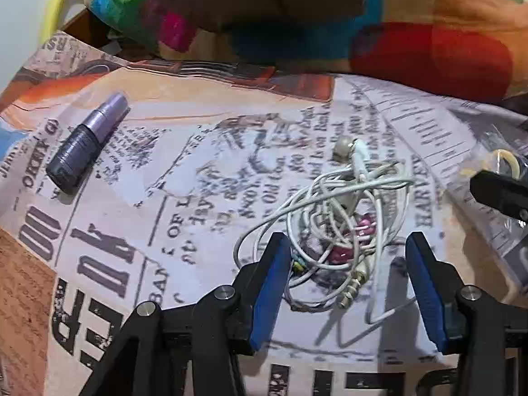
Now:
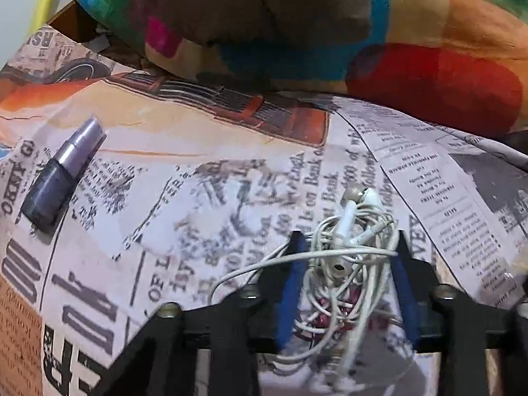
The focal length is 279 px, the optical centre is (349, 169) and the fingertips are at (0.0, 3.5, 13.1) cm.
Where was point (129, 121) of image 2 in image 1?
[152, 95]
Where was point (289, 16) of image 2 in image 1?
out of view
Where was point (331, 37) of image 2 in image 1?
[332, 16]
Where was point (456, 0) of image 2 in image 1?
out of view
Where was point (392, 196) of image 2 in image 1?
[395, 139]
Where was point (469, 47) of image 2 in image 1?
[459, 22]
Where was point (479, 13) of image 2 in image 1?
out of view
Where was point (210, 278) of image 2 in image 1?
[228, 211]
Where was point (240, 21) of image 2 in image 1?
[251, 3]
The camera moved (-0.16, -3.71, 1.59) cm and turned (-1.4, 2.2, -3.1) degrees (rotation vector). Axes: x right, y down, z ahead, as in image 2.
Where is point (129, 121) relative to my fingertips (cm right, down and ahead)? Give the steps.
Match in image 1: (152, 95)
Lens distortion: too large to triangulate
Estimated depth ≈ 15.0 cm
Right of the camera ≈ -15.5 cm
Down from the camera ≈ -3.4 cm
Offset = (right, down, depth) − fingertips = (-15.5, -3.4, 15.0) − (0.0, 3.5, 13.1) = (-15.5, -6.9, 1.9) cm
Is that point where the fingertips would close? no
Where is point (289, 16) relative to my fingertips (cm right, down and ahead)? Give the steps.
Match in image 1: out of view, so can't triangulate
Estimated depth ≈ 14.2 cm
Right of the camera ≈ -3.5 cm
Down from the camera ≈ -8.9 cm
Offset = (right, down, depth) − fingertips = (-3.5, -8.9, 14.2) − (0.0, 3.5, 13.1) = (-3.5, -12.4, 1.1) cm
Is that point where the fingertips would close? no
